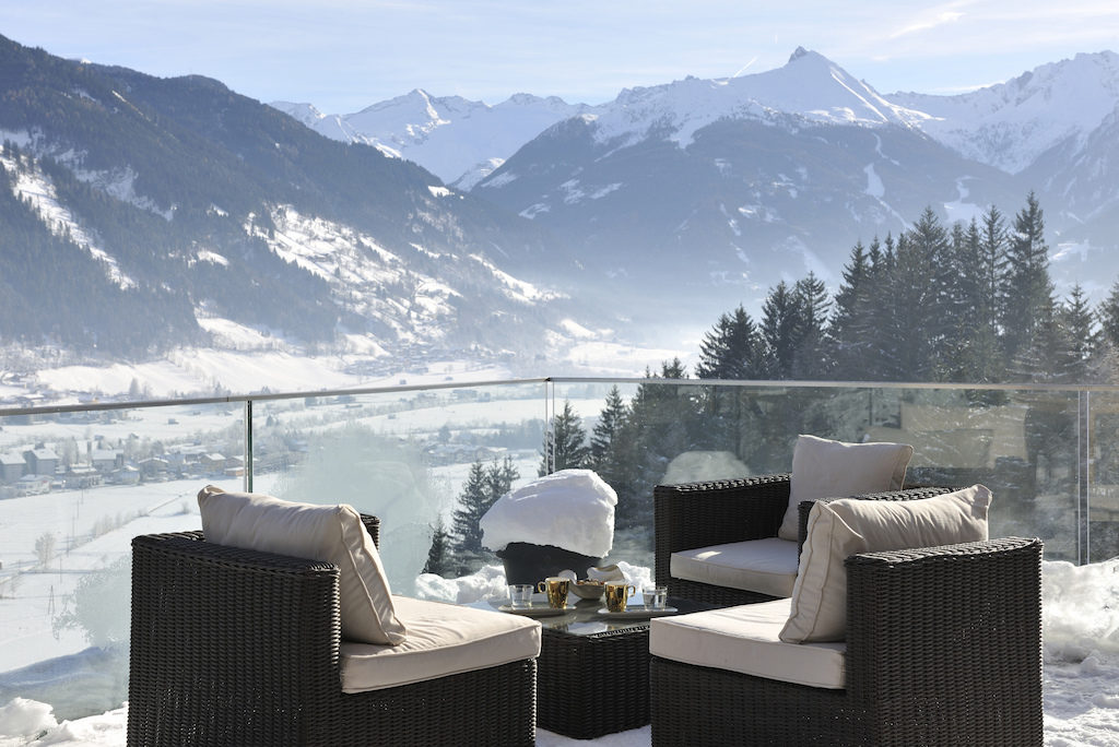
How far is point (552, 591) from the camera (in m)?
3.311
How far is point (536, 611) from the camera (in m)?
3.264
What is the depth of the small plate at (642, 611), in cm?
325.4
